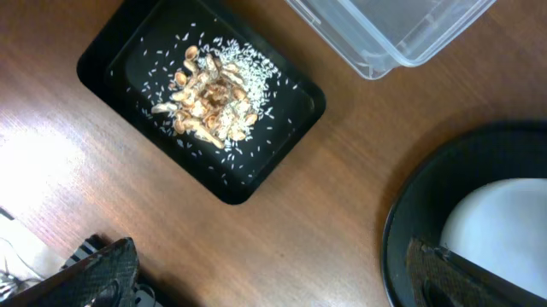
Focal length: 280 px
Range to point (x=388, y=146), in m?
0.383 m
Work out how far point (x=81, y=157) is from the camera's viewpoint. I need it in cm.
38.8 cm
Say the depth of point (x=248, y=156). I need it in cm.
38.3 cm
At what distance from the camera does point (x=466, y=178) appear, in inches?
15.0 in
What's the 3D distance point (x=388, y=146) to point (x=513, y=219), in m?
0.182 m
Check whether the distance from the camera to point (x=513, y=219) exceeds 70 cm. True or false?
false
